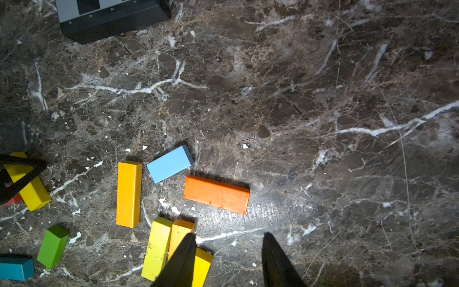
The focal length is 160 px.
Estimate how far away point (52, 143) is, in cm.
25.8
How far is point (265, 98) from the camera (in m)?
0.205
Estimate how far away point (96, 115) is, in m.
0.243
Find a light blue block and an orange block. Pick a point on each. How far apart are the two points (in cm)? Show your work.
Light blue block: pixel (170, 163), depth: about 21.7 cm
Orange block: pixel (216, 194), depth: about 21.3 cm
Offset in the image plane: about 7.2 cm
Depth offset = 21.7 - 21.3 = 0.4 cm
Distance = sqrt(offset in the image plane^2 + depth offset^2) = sqrt(7.2^2 + 0.4^2) = 7.2 cm
